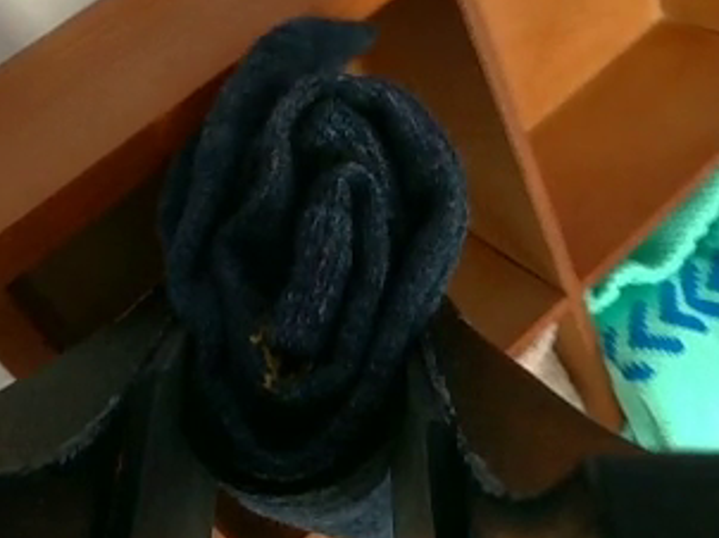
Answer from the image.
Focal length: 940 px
The range from the camera to the surface at [710, 393] is 0.188 m.
The camera depth at the surface at [39, 5] is 0.151 m.
Comparing the surface at [560, 420] with the surface at [146, 101], the nearer to the camera is the surface at [560, 420].
The range from the camera to the surface at [58, 186] is 0.115 m.
In camera coordinates, the surface at [267, 501] has a depth of 0.115 m.
